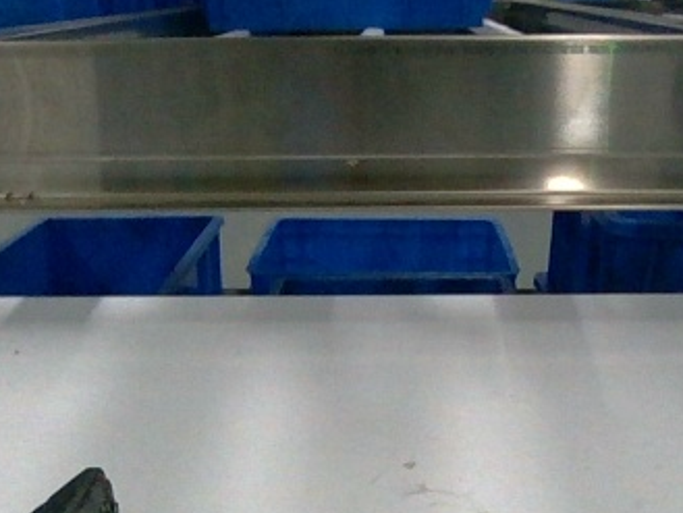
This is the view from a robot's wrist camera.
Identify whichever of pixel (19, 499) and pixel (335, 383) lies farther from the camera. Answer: Pixel (335, 383), by depth.
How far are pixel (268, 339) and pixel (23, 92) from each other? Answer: approx 200 mm
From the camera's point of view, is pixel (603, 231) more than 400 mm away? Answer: yes
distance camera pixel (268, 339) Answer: 530 mm from the camera.
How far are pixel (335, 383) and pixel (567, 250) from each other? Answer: Roughly 594 mm in a straight line.
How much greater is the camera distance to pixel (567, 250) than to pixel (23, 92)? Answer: About 516 mm further away.
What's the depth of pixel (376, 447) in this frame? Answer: Pixel (376, 447) sits about 430 mm away.
